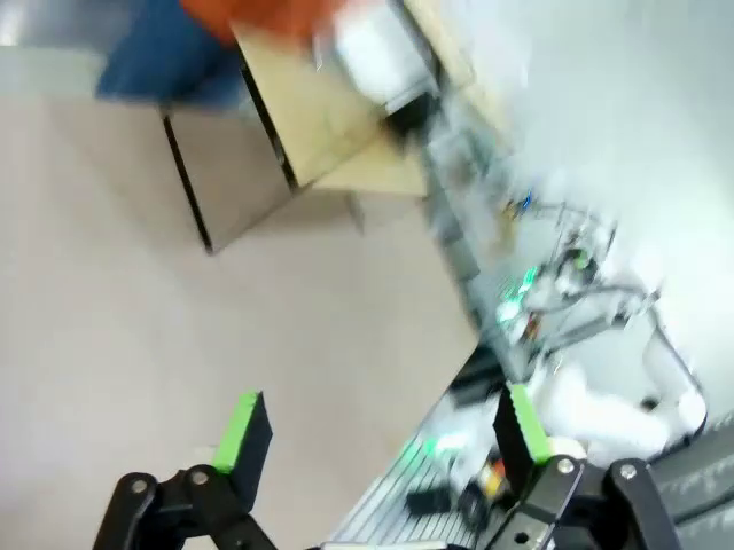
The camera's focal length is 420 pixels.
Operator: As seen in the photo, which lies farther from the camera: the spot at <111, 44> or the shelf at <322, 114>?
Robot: spot at <111, 44>
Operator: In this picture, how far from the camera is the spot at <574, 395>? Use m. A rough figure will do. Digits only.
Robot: 0.83
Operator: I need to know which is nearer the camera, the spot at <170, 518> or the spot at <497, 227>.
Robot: spot at <170, 518>
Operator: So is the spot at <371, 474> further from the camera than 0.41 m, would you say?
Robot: Yes.
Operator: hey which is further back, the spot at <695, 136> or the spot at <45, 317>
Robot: spot at <695, 136>
